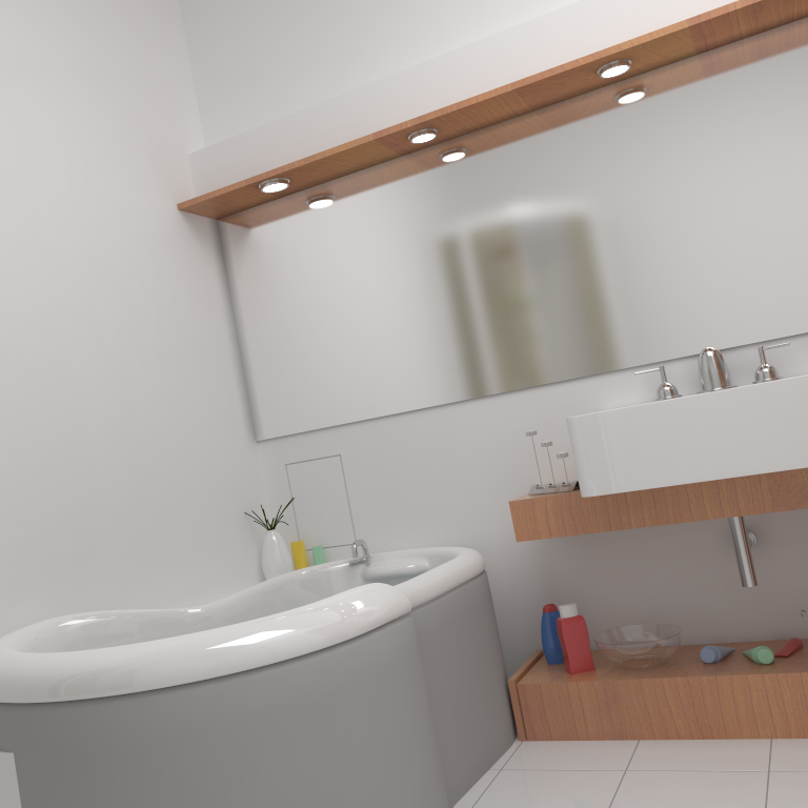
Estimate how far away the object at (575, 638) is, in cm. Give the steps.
Edge pixels: (566, 604), (581, 672)
Real size ≈ 21.1 cm
Apparent size = √((581 − 566)² + (672 − 604)²) = 70 px
Focal length ≈ 930 px
Depth = focal length × real size / apparent size = 930 × 21.1 / 70 = 280.3 cm
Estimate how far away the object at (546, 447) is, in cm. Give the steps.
Edge pixels: (535, 430), (535, 495)
Real size ≈ 19.9 cm
Apparent size = 495 − 430 = 65 px
Depth = focal length × real size / apparent size = 930 × 19.9 / 65 = 284.7 cm
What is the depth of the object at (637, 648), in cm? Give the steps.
Edge pixels: (594, 639), (680, 629)
Real size ≈ 25.5 cm
Apparent size = √((680 − 594)² + (639 − 629)²) = 87 px
Depth = focal length × real size / apparent size = 930 × 25.5 / 87 = 272.6 cm
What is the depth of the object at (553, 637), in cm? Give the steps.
Edge pixels: (548, 603), (553, 664)
Real size ≈ 19.3 cm
Apparent size = √((553 − 548)² + (664 − 603)²) = 61 px
Depth = focal length × real size / apparent size = 930 × 19.3 / 61 = 294.2 cm
